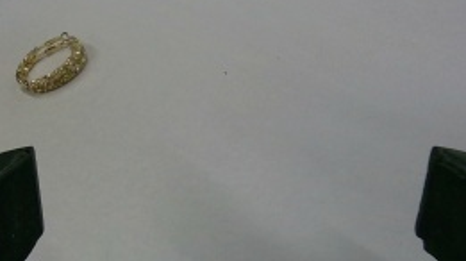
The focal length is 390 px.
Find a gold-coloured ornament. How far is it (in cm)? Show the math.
Position in the image: (41, 84)
Edge pixels: (18, 81), (83, 48)
Apparent span = √((83 - 18)² + (81 - 48)²) = 73 px
True span ≈ 4.4 cm
Distance from the camera = focal length × true span / apparent span = 390 × 4.4 / 73 = 23.5 cm
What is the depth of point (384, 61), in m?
0.177
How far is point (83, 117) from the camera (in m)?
0.201
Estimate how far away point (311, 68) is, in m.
0.186
